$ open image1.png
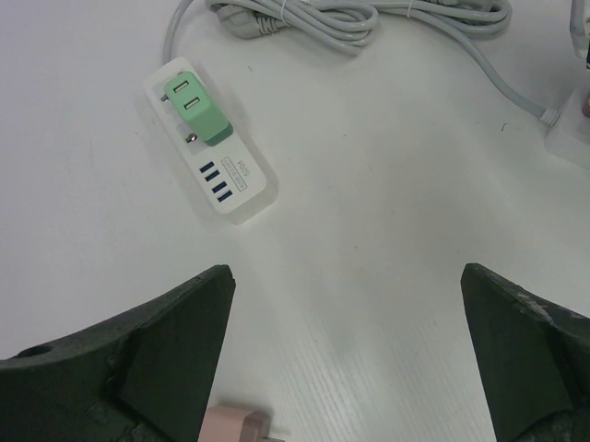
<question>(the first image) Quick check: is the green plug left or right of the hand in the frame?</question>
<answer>left</answer>
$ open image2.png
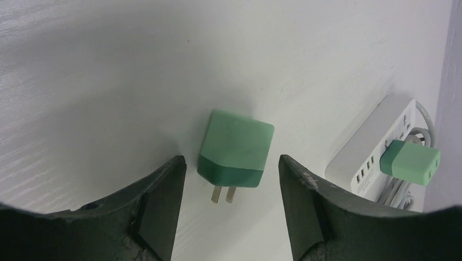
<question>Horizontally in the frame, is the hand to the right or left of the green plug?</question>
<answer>left</answer>
